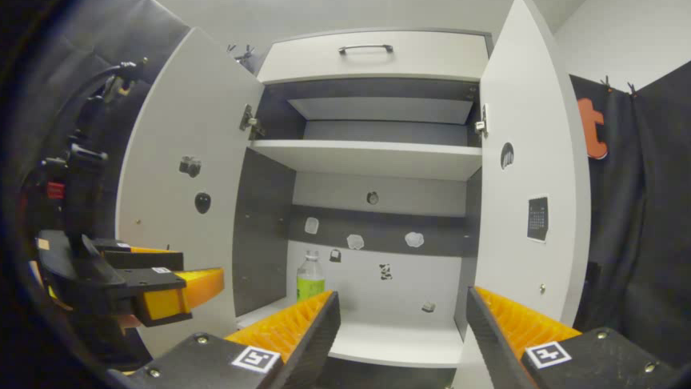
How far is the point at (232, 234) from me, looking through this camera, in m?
0.484
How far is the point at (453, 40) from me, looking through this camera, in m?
0.432
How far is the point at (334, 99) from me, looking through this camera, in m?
0.591
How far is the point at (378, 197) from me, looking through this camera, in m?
0.678
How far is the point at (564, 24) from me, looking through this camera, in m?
1.045
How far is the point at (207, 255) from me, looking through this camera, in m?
0.411
